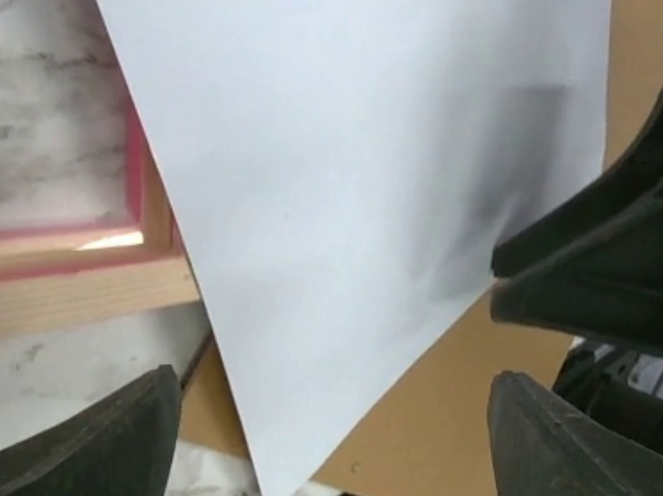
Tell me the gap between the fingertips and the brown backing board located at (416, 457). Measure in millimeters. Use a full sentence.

Right now, the brown backing board located at (416, 457) is 224 mm from the gripper tips.

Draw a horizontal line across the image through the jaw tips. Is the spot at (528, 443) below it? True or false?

True.

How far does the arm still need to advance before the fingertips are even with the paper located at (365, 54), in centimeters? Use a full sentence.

To be level with the paper located at (365, 54), the gripper must still advance 14.4 cm.

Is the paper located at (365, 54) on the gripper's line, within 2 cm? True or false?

True

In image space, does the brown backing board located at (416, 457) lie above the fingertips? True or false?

False.

